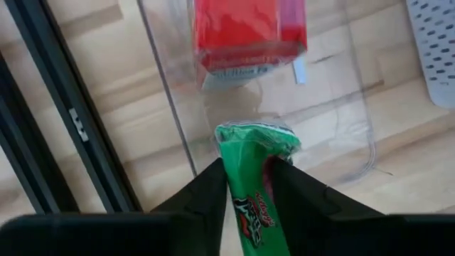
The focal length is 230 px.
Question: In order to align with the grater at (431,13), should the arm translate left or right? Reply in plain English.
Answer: To reach the grater at (431,13), the hand has to go right.

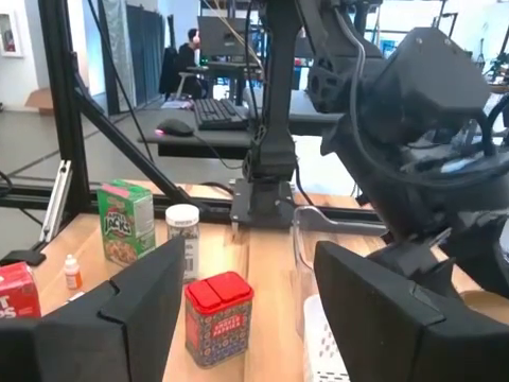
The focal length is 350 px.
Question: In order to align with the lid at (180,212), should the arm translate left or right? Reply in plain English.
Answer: To reach the lid at (180,212), the hand has to go left.

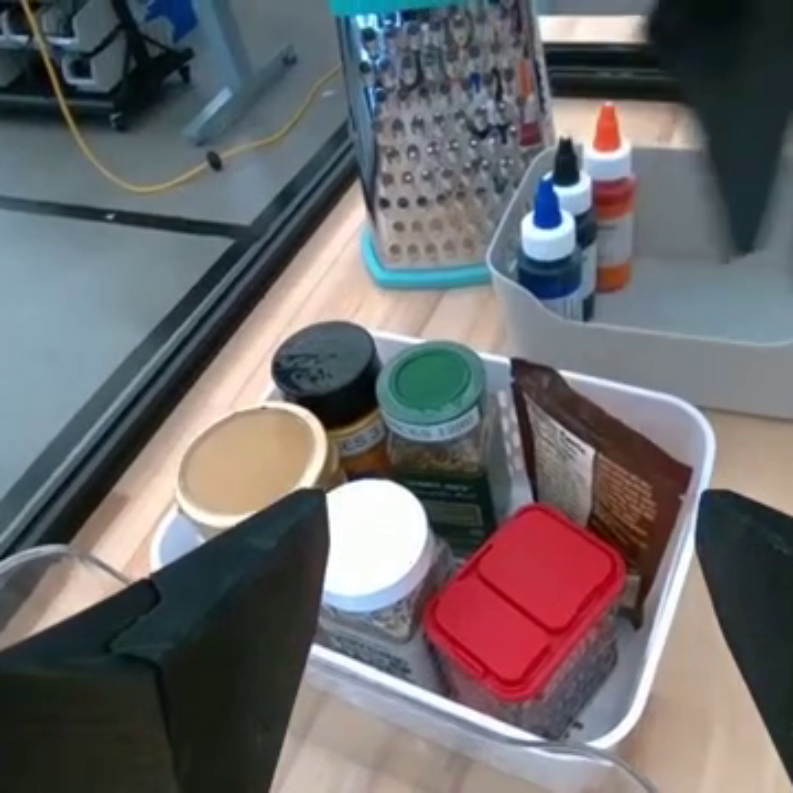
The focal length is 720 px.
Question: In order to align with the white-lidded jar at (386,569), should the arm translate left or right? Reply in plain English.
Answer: To reach the white-lidded jar at (386,569), the hand has to go left.

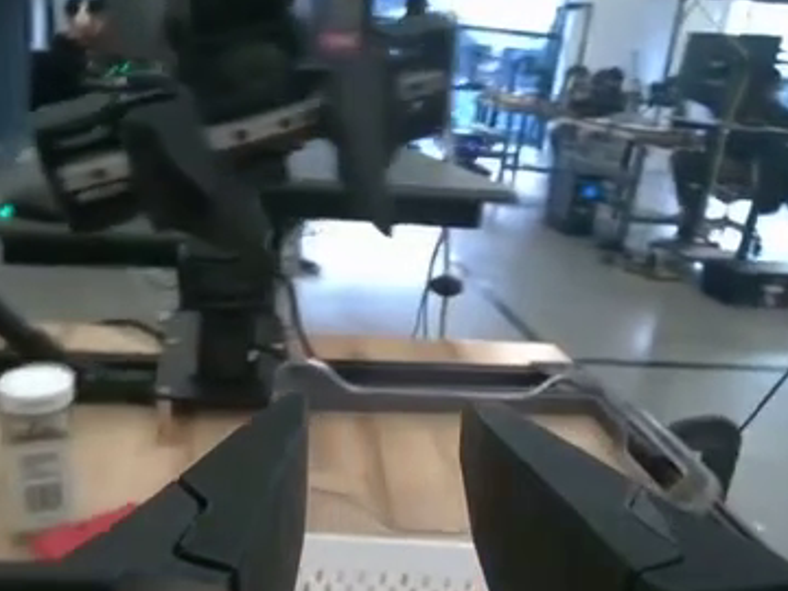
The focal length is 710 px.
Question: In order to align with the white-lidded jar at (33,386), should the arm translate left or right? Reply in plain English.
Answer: To reach the white-lidded jar at (33,386), the hand has to go left.

